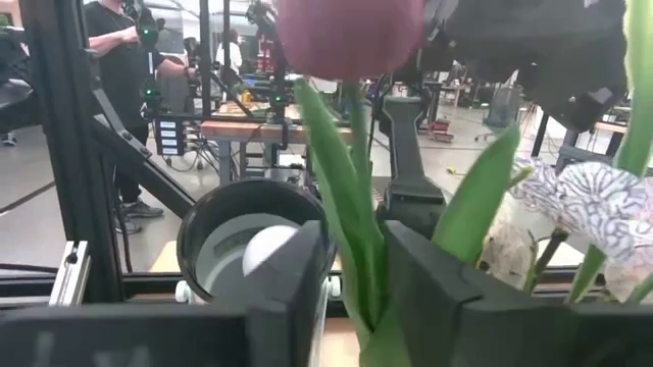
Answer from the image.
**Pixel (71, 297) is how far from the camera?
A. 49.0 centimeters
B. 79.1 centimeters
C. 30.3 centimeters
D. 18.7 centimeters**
C

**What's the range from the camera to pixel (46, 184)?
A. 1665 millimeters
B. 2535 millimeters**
B

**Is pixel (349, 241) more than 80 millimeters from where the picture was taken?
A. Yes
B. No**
A

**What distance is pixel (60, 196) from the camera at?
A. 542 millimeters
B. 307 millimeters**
B

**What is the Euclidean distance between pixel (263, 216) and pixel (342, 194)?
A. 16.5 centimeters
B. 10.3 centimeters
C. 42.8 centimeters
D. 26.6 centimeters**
A

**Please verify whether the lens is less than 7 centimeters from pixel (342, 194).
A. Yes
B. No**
B

